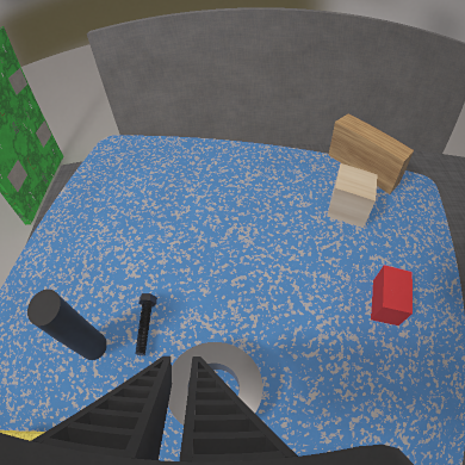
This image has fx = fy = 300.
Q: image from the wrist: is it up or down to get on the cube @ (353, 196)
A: In the camera picture, the jaws need to travel toward the cube @ (353, 196) by going up.
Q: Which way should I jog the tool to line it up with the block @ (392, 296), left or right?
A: The lateral correction needed for the block @ (392, 296) is to the right.
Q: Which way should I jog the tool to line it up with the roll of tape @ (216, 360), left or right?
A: With the gripper as reference, the roll of tape @ (216, 360) sits to the right.
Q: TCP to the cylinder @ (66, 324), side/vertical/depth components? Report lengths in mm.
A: Using the gripper's own axes, the move from the fingertips to the cylinder @ (66, 324) is 71mm left, 10mm up and 32mm forward.
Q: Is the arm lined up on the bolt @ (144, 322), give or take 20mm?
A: nope
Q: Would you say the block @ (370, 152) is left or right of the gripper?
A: To bring the tool in line with the block @ (370, 152), nudge it right.
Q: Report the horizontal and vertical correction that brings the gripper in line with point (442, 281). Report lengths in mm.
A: In the plane at right angles to the fingers, the tool must move to align with point (442, 281) by 221mm right and 25mm up.
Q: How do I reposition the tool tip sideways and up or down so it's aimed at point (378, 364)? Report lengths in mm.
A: The sideways and vertical offset from the gripper's axis to point (378, 364) is 136mm right and 28mm down.
